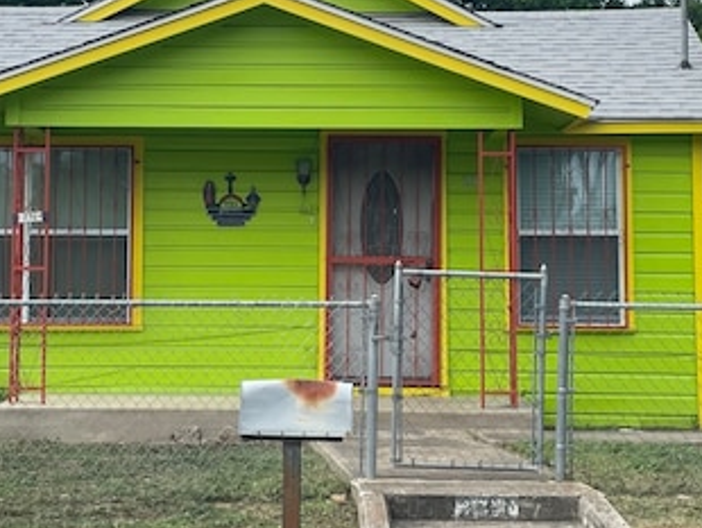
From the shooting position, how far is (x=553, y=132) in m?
11.1

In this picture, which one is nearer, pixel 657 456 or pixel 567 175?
pixel 657 456

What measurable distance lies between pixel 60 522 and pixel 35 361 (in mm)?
4284

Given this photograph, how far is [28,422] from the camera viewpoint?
9.51 m

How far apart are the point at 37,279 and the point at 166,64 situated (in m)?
2.30

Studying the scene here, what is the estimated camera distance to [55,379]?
35.3 ft

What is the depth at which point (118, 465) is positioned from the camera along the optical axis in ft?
27.1

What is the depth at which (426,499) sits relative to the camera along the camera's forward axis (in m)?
7.05

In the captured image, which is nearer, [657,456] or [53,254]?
[657,456]

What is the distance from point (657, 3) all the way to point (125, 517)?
3613 cm

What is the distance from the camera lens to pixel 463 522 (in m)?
7.00

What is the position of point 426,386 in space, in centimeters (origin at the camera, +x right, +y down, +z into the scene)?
(65, 106, 1105)

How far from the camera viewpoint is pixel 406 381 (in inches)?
434

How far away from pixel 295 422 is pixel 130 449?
4.22m

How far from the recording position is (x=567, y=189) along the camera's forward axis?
11230mm

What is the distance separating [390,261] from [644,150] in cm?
243

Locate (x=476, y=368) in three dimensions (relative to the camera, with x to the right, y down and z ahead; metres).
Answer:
(1.08, 0.90, 11.04)

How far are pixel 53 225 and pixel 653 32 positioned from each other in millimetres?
6459

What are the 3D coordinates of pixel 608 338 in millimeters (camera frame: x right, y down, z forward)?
(2234, 646, 11160)

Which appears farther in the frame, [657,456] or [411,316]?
[411,316]

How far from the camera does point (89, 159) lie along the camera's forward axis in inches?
432
